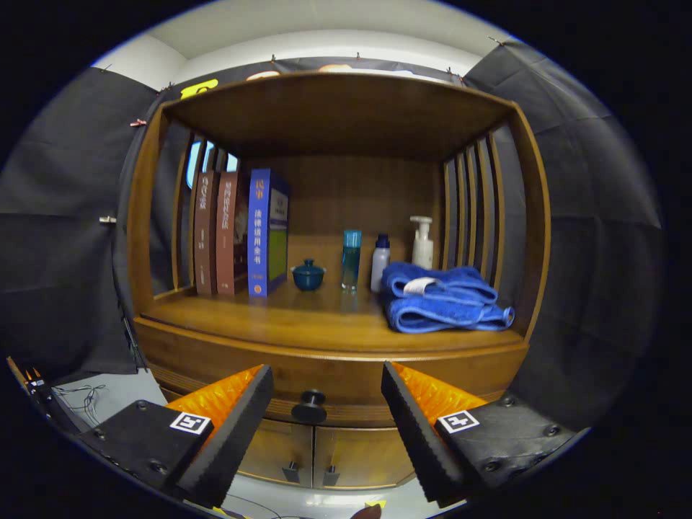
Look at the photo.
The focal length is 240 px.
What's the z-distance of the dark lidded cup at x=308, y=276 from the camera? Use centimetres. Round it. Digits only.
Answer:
46
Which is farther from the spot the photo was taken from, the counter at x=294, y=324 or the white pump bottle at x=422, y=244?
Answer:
white pump bottle
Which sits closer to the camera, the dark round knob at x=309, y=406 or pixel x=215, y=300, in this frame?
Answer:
dark round knob at x=309, y=406
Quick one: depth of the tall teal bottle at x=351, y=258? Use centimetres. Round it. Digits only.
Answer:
47
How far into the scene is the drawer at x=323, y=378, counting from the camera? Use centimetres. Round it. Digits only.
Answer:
21
